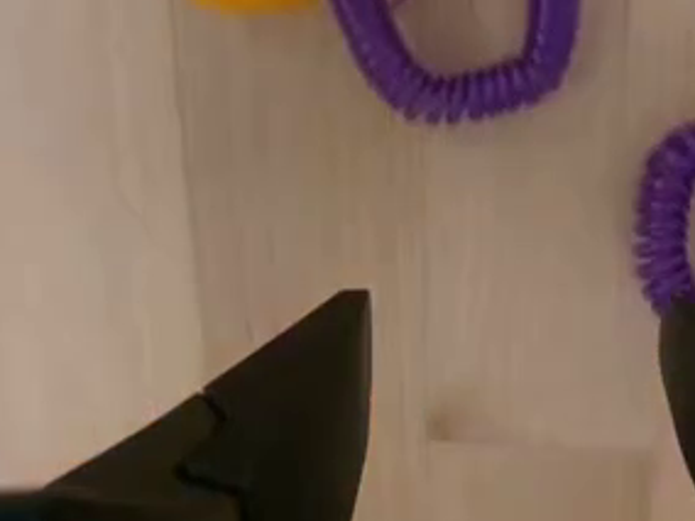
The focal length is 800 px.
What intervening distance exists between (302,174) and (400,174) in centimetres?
1.9

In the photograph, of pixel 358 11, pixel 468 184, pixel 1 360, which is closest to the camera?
pixel 358 11

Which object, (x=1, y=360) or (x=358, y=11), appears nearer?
(x=358, y=11)

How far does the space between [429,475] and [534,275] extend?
52 millimetres

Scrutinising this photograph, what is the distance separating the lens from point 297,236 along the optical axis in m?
0.158

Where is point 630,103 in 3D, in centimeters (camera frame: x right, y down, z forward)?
(5.1, -2.8, 13.6)

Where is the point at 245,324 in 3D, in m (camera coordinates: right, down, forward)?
(-0.020, 0.013, 0.168)

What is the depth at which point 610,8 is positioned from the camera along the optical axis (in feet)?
0.428

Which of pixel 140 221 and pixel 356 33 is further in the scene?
pixel 140 221

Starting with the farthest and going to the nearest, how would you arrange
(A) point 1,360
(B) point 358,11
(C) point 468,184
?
1. (A) point 1,360
2. (C) point 468,184
3. (B) point 358,11

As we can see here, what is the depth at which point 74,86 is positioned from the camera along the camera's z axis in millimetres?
156

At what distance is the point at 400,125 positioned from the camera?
146mm

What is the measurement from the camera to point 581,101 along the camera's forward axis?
0.452ft

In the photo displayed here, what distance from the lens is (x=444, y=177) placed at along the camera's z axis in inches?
5.82

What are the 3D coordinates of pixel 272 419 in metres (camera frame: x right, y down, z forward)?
(-0.006, 0.014, 0.071)

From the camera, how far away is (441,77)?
0.455ft

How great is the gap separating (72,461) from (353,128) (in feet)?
0.333

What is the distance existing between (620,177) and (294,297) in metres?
0.068

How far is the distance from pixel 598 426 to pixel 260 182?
8.4cm

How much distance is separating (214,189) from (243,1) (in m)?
0.038

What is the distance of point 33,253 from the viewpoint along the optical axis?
0.171 metres

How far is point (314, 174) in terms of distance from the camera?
15.3cm

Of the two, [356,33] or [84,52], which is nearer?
[356,33]
